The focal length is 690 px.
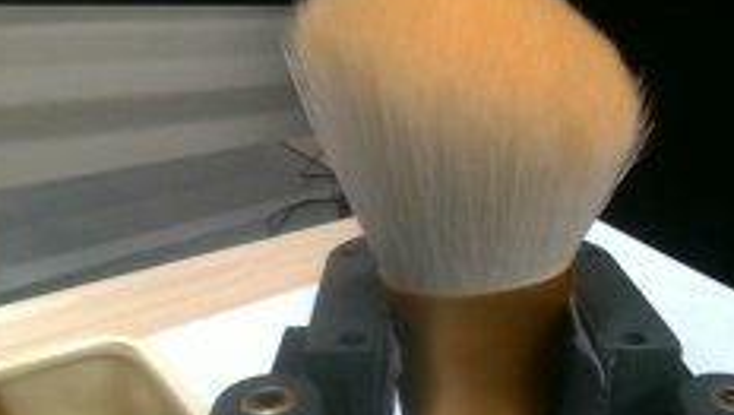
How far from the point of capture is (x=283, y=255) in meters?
0.566

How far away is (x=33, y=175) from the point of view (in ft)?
4.870

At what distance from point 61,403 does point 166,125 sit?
1.481m

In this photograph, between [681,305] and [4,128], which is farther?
[4,128]

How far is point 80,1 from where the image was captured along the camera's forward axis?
101.3 cm

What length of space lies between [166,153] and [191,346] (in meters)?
1.344

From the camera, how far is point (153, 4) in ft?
3.571

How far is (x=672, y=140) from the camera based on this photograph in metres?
1.267

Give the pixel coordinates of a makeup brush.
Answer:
[466,131]

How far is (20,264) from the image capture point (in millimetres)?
1568

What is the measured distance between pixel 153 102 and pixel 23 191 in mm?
337

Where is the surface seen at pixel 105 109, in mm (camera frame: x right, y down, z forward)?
(-566, -211, 1535)

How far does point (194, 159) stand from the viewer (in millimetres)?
1811

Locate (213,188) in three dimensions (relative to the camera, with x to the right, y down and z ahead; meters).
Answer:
(-0.417, -0.049, 1.910)

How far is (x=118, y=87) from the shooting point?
153.3cm

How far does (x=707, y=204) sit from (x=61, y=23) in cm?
128.1

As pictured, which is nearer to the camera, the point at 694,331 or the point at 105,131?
the point at 694,331

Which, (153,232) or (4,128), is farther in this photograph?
(153,232)
